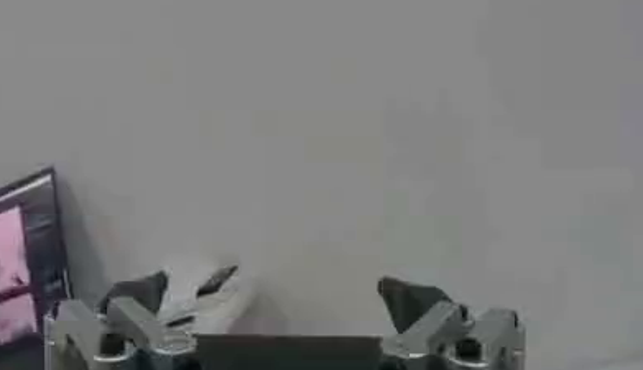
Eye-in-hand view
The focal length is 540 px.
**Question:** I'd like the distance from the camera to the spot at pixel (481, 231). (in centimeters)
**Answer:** About 68.1 centimeters from the camera.

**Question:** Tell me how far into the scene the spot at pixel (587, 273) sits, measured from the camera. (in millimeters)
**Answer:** It's about 666 millimeters away.

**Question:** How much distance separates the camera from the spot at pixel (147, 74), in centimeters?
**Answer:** Approximately 73.4 centimeters.

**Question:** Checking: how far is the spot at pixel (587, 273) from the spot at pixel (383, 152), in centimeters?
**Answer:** Somewhere around 26.5 centimeters.

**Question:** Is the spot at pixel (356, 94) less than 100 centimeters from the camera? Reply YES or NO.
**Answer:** YES

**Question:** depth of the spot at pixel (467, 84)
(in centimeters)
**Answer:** It's roughly 65.4 centimeters from the lens.

